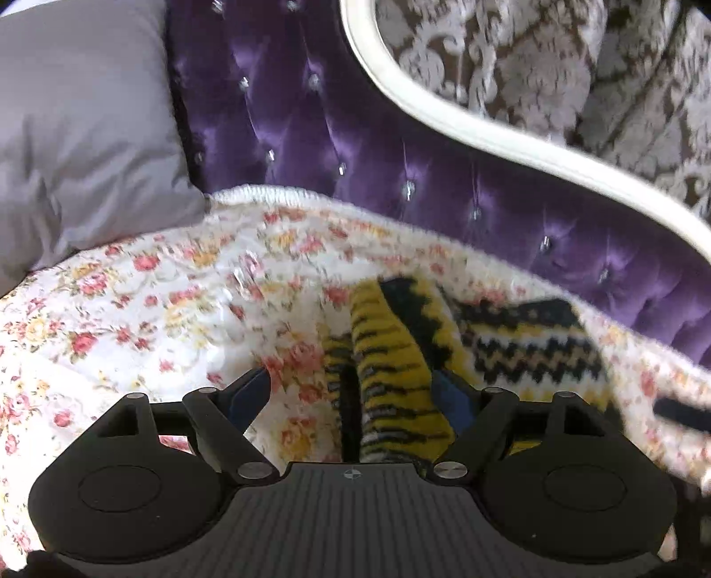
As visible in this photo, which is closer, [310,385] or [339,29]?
[310,385]

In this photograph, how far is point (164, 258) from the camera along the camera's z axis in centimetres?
26.4

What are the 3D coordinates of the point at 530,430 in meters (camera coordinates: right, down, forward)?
(0.048, 0.036, 0.075)

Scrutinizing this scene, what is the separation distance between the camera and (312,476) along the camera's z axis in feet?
0.201

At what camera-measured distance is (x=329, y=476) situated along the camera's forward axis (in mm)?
61

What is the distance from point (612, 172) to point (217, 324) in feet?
1.551

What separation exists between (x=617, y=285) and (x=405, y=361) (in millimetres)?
364

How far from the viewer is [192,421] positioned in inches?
3.04

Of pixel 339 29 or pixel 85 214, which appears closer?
pixel 85 214

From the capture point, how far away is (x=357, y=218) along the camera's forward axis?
15.17 inches

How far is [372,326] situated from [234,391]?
89 millimetres

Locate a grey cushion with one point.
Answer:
(75, 134)

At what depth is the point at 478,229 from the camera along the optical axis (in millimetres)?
383

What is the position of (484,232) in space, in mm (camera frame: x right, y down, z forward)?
(163, -81, 381)

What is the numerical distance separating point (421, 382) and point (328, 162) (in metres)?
0.334

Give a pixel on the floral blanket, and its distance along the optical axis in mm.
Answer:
[145,321], 210 mm

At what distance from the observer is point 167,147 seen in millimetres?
274

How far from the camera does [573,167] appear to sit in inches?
12.70

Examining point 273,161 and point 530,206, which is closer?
point 530,206
